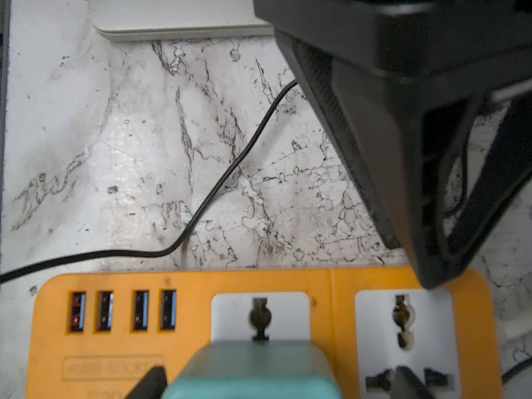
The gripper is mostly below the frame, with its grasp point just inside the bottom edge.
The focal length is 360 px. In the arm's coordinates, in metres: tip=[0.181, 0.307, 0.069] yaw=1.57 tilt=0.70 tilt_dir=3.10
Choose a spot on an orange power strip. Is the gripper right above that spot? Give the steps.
Orange power strip: pixel (55, 392)
Where the gripper would land: (284, 393)
Gap right in the picture ≈ -0.073 m
Gap up in the picture ≈ -0.007 m
Picture right, in the arm's axes = (cos(yaw), sin(yaw)) = (cos(1.57), sin(1.57)) = (0.001, 1.000)
Picture up, in the arm's axes = (-sin(yaw), cos(yaw)) = (-1.000, 0.001)
Move = gap right × picture right + gap up × picture up = -0.073 × (0.001, 1.000) + (-0.007) × (-1.000, 0.001) = (0.007, -0.073) m
Goal = tip + move = (0.181, 0.307) + (0.007, -0.073) = (0.188, 0.234) m
Distance to move = √(0.007² + (-0.073)²) = 0.073 m
Lined up (within 0.02 m)? 0.073 ≥ 0.02, so no
